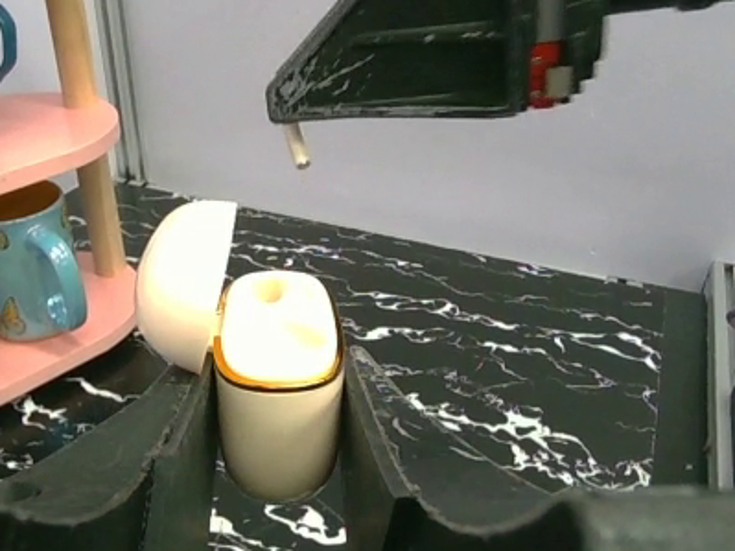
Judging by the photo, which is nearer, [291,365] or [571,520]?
[571,520]

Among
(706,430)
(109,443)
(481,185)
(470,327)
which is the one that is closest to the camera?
(109,443)

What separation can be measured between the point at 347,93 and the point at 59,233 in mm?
387

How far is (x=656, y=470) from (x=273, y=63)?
0.585m

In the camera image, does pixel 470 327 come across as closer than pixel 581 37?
No

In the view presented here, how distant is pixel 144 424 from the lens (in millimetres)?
95

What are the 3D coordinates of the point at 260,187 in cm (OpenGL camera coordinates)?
(-14.0, 11.5, -92.8)

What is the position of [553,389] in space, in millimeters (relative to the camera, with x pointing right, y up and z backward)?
(149, -93, -602)

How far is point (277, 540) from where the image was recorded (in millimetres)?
458

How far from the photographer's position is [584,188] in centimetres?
78.7

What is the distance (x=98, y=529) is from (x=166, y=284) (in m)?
0.066

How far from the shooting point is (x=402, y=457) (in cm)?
8.9

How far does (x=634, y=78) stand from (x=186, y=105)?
526 mm

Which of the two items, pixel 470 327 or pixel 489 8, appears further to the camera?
pixel 470 327

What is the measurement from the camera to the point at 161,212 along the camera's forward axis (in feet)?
2.786

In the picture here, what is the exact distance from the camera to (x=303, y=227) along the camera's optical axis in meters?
0.827

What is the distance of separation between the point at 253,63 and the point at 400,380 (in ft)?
1.476

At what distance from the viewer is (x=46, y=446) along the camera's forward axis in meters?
0.514

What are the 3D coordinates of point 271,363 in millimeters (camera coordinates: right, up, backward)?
(-16, -14, -117)

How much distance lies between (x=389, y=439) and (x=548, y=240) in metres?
0.763

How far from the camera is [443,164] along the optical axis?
82.6cm

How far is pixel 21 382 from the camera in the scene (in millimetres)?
537

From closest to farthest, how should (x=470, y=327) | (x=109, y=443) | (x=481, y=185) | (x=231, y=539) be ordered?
1. (x=109, y=443)
2. (x=231, y=539)
3. (x=470, y=327)
4. (x=481, y=185)
